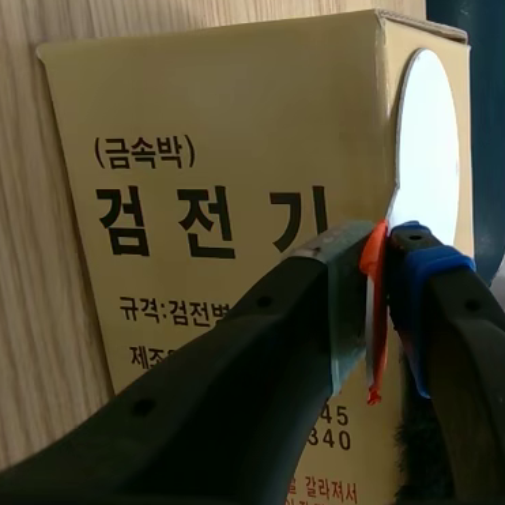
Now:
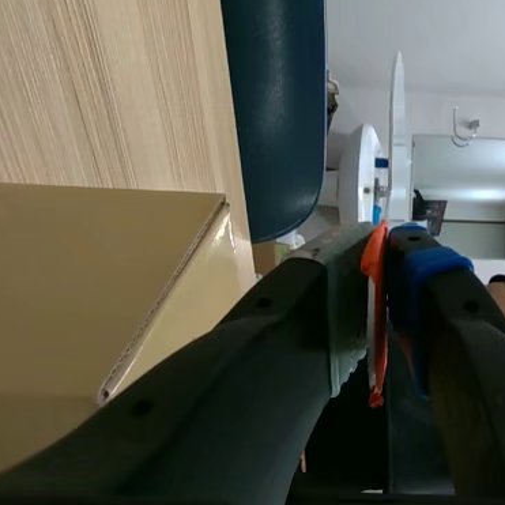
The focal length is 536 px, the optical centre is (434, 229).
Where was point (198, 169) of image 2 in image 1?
hidden
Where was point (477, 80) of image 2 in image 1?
out of view
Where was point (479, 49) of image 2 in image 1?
out of view
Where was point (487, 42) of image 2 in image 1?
out of view
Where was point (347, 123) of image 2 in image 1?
out of view
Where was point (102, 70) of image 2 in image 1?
hidden
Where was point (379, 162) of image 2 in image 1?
out of view
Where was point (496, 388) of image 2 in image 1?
on the gripper
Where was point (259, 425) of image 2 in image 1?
on the gripper
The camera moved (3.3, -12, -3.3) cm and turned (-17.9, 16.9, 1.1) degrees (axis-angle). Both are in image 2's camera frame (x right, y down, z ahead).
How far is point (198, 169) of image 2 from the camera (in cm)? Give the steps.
In image 1: hidden, so can't triangulate
Depth by eye ≈ 42.8 cm
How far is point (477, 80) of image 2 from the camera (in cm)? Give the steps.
In image 1: out of view, so can't triangulate
Depth by eye ≈ 251.8 cm
